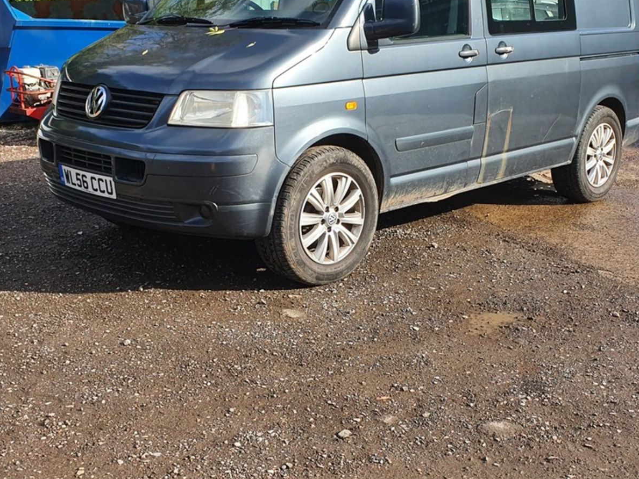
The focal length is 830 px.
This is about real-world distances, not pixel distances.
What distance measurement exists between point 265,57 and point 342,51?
0.49m

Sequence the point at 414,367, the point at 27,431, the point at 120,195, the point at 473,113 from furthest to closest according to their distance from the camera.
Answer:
the point at 473,113
the point at 120,195
the point at 414,367
the point at 27,431

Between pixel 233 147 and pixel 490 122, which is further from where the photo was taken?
pixel 490 122

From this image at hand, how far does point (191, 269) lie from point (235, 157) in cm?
108

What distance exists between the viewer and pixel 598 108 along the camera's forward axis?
22.5ft

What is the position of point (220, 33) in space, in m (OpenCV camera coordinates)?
(-0.60, -1.24, 4.93)

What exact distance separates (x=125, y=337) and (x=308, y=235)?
123cm

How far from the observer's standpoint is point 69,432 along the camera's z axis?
331 cm

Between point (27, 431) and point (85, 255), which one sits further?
point (85, 255)

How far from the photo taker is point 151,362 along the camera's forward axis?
12.9 feet

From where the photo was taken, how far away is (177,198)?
4.46 metres

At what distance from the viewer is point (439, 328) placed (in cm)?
440

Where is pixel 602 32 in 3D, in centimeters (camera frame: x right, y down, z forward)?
(228, -167, 665)

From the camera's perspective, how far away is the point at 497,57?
5652 millimetres

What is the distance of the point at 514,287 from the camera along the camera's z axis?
505 centimetres

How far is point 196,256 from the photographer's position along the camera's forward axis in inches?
213

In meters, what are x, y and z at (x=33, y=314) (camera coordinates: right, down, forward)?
(-1.54, 0.41, 4.47)

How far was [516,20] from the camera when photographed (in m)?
5.82

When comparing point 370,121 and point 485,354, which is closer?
point 485,354

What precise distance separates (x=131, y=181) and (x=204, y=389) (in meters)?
1.42

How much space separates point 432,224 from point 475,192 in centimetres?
130

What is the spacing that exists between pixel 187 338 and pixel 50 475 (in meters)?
1.27

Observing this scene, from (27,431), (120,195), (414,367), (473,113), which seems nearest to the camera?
(27,431)
